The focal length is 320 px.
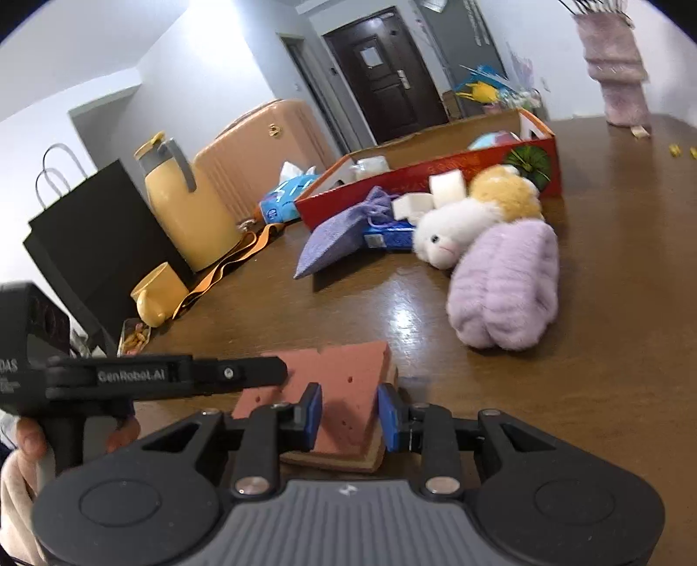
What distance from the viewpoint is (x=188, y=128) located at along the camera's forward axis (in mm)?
2663

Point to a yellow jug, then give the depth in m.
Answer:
[182, 204], 0.566 m

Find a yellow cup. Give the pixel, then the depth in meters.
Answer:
[157, 296], 0.491 meters

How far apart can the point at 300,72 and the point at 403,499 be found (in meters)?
4.079

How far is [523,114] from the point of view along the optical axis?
367mm

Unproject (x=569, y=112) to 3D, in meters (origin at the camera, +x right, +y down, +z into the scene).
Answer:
(1.075, -0.990, 1.074)

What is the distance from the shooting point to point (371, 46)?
11.177 feet

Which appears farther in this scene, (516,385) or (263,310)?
(263,310)

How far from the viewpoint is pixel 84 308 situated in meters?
0.436

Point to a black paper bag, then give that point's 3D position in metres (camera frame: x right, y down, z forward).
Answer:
(95, 235), at (-0.478, -0.149, 0.459)

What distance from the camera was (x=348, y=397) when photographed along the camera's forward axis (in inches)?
5.92

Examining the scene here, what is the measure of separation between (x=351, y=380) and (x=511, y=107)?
2.142 meters

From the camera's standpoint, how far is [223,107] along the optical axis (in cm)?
245.7

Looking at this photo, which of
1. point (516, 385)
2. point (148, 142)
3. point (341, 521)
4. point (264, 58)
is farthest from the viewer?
point (264, 58)

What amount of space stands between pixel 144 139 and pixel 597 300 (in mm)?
4235

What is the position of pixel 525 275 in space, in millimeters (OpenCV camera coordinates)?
(99, -22, 163)

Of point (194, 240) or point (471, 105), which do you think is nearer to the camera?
point (194, 240)

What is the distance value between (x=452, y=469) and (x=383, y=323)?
19.6 centimetres

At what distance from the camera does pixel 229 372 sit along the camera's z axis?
0.154m

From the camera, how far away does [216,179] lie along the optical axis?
69.7cm
